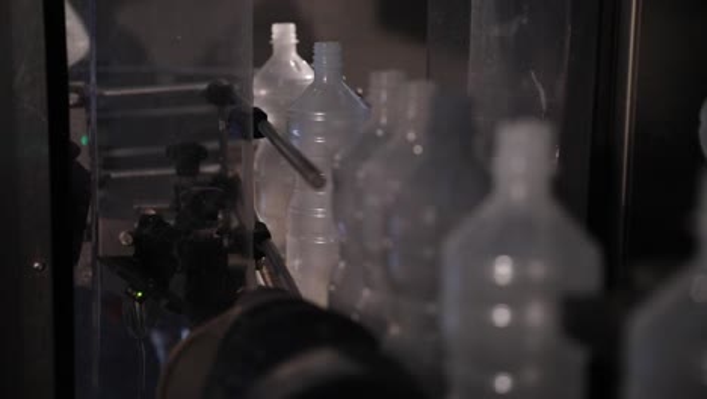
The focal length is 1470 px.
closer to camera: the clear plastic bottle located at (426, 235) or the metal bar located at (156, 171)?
The clear plastic bottle
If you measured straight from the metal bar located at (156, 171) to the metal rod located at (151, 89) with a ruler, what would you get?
About 0.1 m
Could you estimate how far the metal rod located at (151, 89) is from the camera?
About 1.6 m
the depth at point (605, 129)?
About 1.6 m
